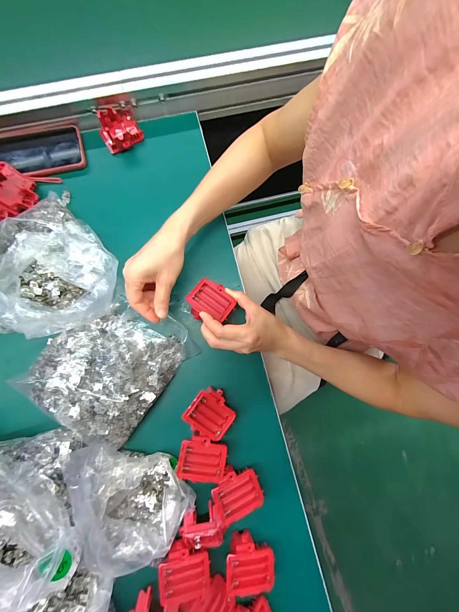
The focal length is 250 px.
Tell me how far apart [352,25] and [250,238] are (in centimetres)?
36.1

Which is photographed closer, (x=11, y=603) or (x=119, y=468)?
(x=11, y=603)

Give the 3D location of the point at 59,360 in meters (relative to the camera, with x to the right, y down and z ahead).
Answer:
(-0.240, 0.076, 0.349)

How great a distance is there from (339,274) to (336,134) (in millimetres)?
155

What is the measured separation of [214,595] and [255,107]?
0.819 metres

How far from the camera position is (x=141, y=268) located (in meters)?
0.308

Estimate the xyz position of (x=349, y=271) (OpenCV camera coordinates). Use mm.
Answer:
(143, -42, 295)

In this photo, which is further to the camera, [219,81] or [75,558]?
[219,81]

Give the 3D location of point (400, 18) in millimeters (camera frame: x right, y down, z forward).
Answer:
(126, -213, 183)

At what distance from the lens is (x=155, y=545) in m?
0.325

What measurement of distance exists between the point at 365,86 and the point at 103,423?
0.478 metres

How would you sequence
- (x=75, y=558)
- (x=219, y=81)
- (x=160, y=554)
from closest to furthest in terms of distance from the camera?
(x=75, y=558), (x=160, y=554), (x=219, y=81)

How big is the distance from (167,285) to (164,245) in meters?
0.052

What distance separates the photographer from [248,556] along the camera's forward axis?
33.8 cm

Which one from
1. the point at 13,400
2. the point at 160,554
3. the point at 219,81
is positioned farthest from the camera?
the point at 219,81

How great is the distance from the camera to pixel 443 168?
0.170 meters

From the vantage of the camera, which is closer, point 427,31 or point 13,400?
point 427,31

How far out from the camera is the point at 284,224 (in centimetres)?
52.8

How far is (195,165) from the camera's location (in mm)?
449

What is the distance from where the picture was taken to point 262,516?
0.365 metres

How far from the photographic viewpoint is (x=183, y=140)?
1.450 ft

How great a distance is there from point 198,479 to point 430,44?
0.491m

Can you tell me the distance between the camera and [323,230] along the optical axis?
315 millimetres
